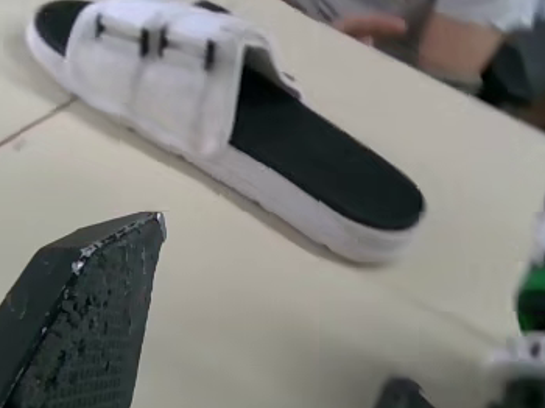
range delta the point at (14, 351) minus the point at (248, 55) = -27.8 centimetres
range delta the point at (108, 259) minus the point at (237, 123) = -25.9 centimetres
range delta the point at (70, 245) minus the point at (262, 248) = -23.8 centimetres
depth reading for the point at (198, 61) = 31.6 centimetres
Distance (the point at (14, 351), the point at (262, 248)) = 25.4 centimetres
